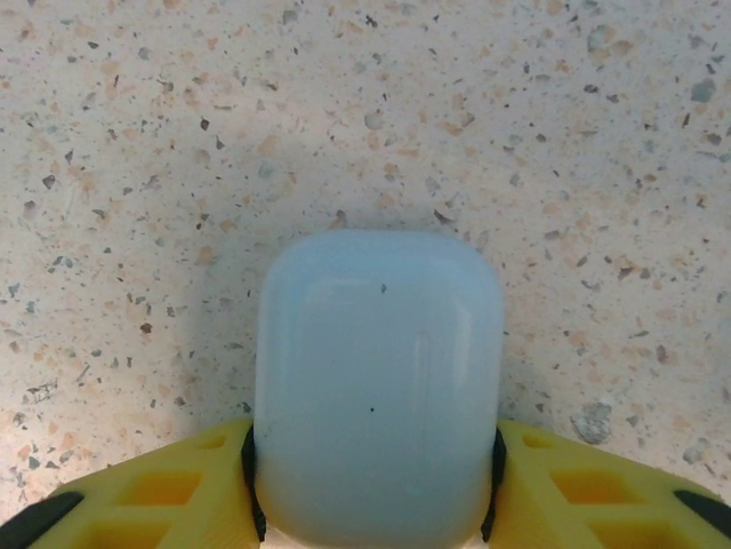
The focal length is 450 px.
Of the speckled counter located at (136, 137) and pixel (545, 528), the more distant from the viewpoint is the speckled counter located at (136, 137).
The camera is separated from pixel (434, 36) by 9.2 centimetres.
